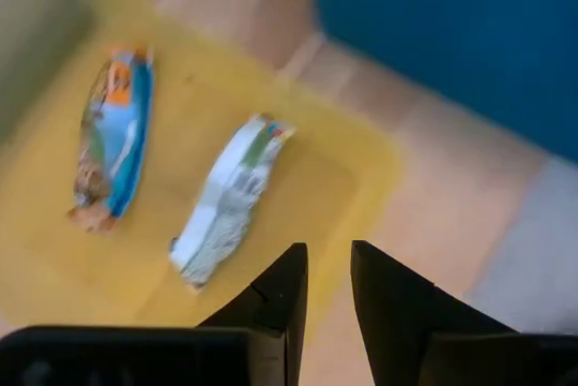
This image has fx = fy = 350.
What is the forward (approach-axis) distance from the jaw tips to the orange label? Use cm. 17.2 cm
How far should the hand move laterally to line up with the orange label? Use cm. left: 13.3 cm
